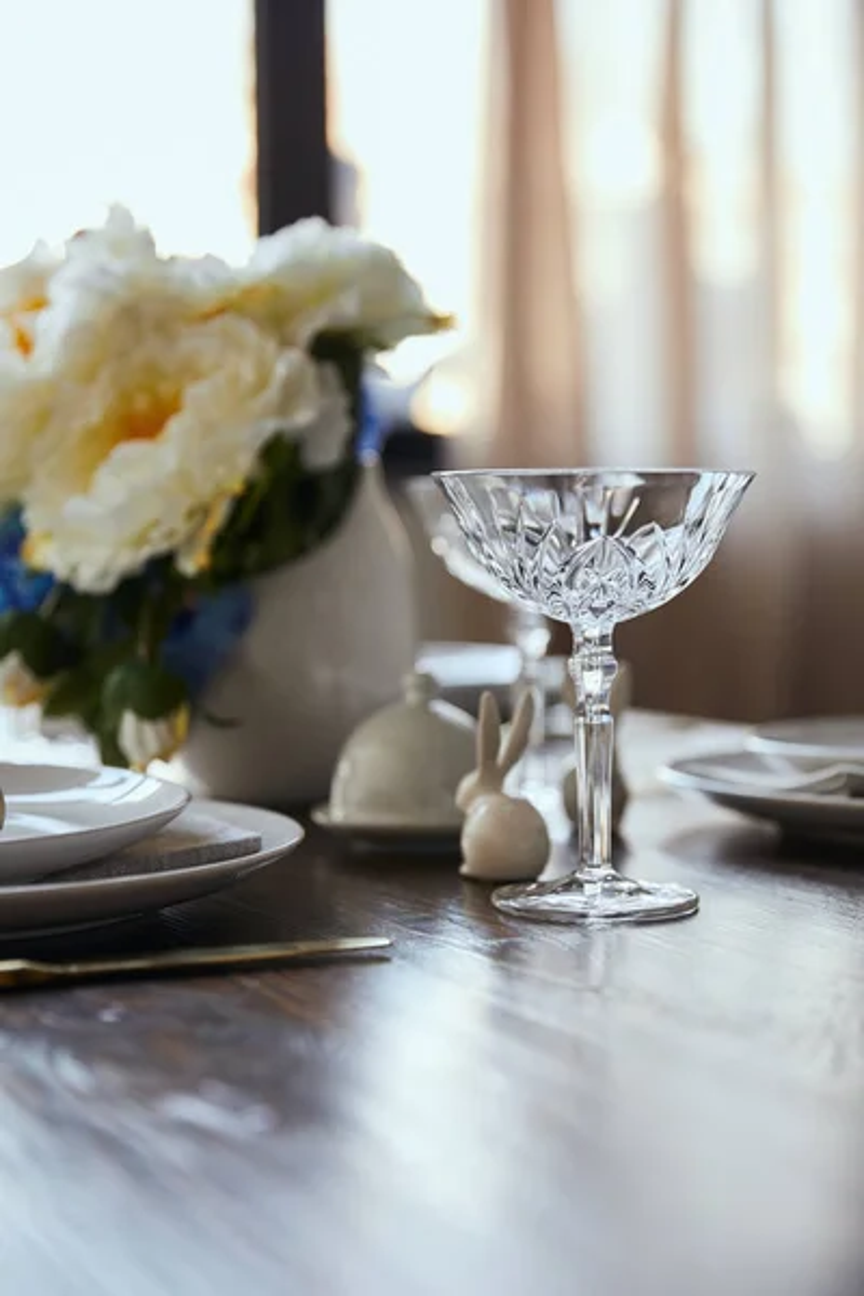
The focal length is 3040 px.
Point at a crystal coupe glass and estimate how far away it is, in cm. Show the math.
Position in the image: (592, 590)
Endpoints: (592, 469), (597, 919)
Span in pixels = √((597 - 592)² + (919 - 469)²) = 450 px
Actual span ≈ 16.1 cm
Depth = focal length · actual span / span in pixels = 3040 · 16.1 / 450 = 108.8 cm
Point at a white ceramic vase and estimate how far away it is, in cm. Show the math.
Position in the image: (312, 659)
Endpoints: (230, 798), (394, 508)
Span in pixels = √((394 - 230)² + (798 - 508)²) = 333 px
Actual span ≈ 15.4 cm
Depth = focal length · actual span / span in pixels = 3040 · 15.4 / 333 = 140.6 cm
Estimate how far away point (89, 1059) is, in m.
0.915
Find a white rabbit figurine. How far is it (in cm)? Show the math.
Position in the image: (497, 813)
Endpoints: (491, 694), (502, 880)
Span in pixels = √((502 - 491)² + (880 - 694)²) = 186 px
Actual span ≈ 7.1 cm
Depth = focal length · actual span / span in pixels = 3040 · 7.1 / 186 = 116.0 cm
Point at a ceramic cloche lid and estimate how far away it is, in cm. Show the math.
Position in the image: (405, 763)
Endpoints: (353, 824), (452, 707)
Span in pixels = √((452 - 353)² + (824 - 707)²) = 153 px
Actual span ≈ 6.4 cm
Depth = focal length · actual span / span in pixels = 3040 · 6.4 / 153 = 127.2 cm
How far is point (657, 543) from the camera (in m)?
1.079
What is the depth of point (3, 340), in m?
1.355
